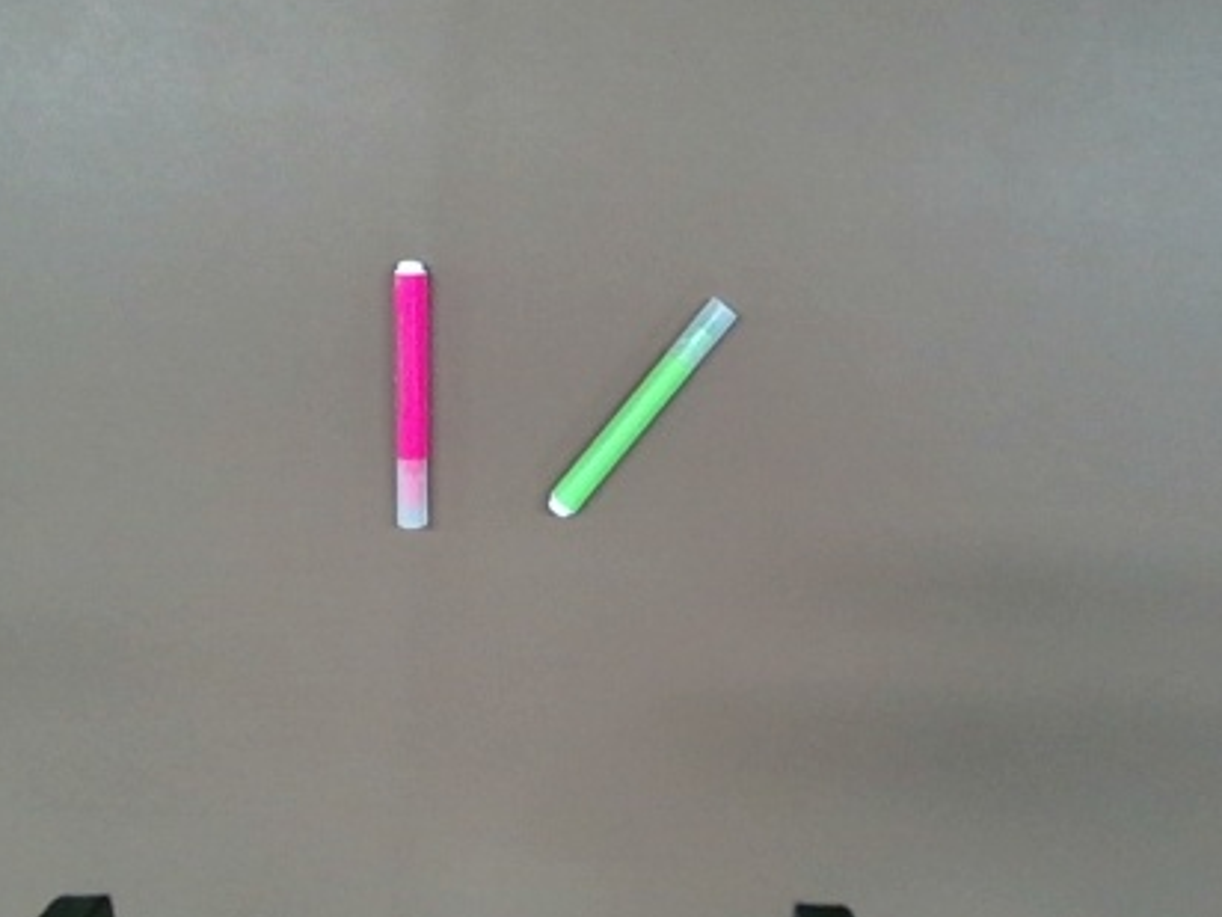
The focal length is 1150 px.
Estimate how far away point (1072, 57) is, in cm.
53.5
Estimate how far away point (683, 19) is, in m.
0.54
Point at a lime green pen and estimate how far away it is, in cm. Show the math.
Location: (716, 319)
Endpoints: (554, 513), (726, 305)
Size in pixels = √((726 − 554)² + (513 − 305)²) = 270 px
True size ≈ 13.3 cm
Depth = focal length × true size / size in pixels = 1150 × 13.3 / 270 = 56.6 cm
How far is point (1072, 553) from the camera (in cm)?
58.8
